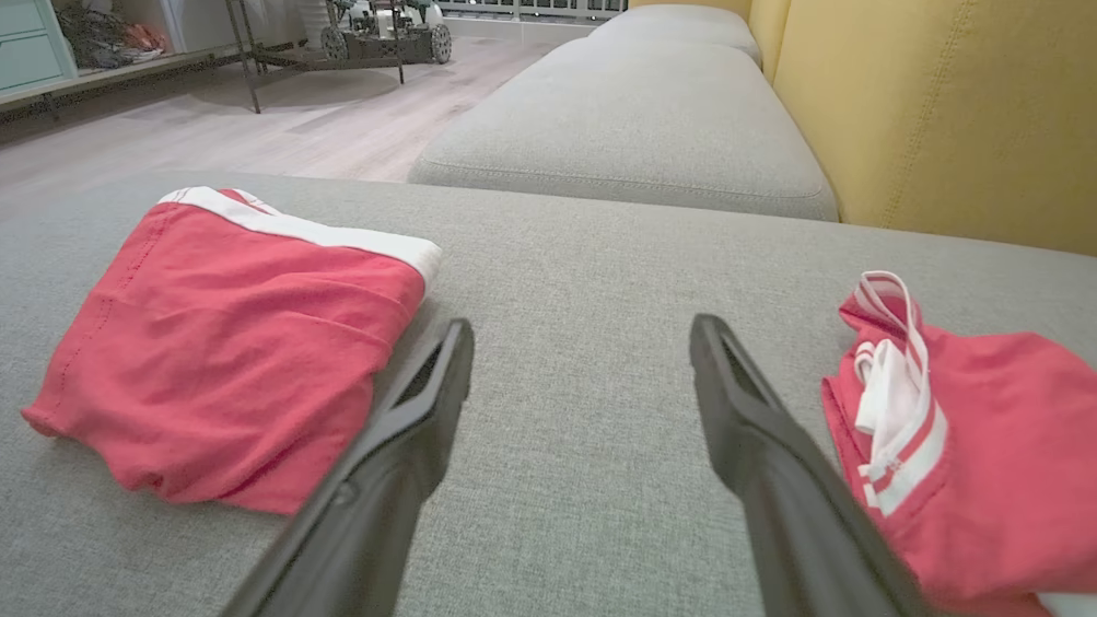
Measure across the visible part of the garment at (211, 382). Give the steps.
Real size ≈ 15.2 cm
Endpoints: (153, 490), (300, 219)
Size in the image = √((300 − 153)² + (490 − 219)²) = 308 px
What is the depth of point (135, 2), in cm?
217.5
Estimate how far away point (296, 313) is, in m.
0.243
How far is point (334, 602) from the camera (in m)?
0.057
